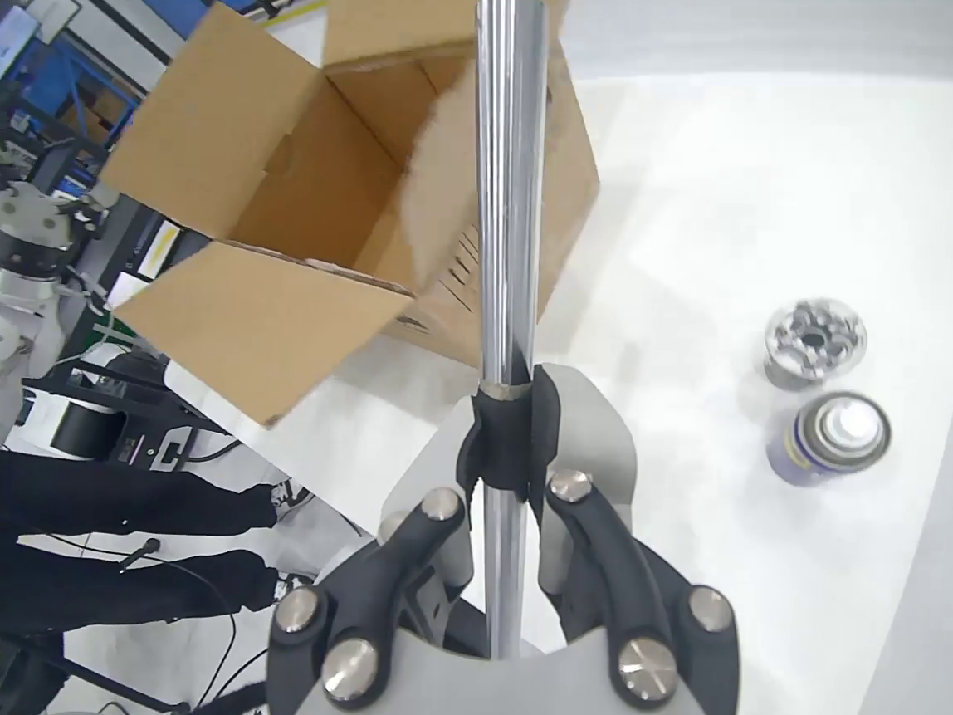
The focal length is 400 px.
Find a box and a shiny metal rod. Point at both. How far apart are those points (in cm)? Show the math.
Box: at (329, 187), depth: about 48.2 cm
Shiny metal rod: at (510, 22), depth: about 8.5 cm
Difference across the image: about 28.3 cm
Depth difference = 48.2 - 8.5 = 39.7 cm
Distance = sqrt(difference across the image^2 + depth difference^2) = sqrt(28.3^2 + 39.7^2) = 48.8 cm
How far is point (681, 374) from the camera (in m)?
0.35
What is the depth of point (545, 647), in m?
0.32
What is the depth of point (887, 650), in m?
0.25
